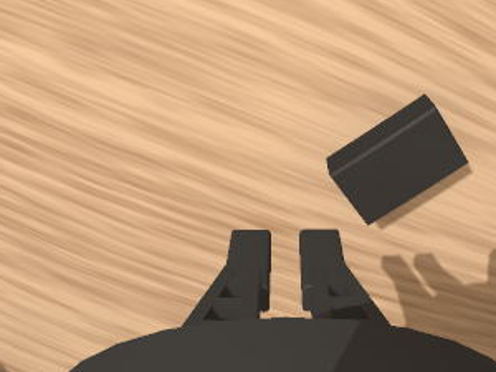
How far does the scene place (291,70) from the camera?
221 mm

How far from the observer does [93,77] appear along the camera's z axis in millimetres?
228

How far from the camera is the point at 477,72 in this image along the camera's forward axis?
216 millimetres

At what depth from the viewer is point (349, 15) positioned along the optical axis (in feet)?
0.682

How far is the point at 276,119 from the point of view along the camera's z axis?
0.233 meters

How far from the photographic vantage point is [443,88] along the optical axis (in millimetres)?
221

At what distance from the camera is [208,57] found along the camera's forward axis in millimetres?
221

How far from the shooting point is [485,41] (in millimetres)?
209
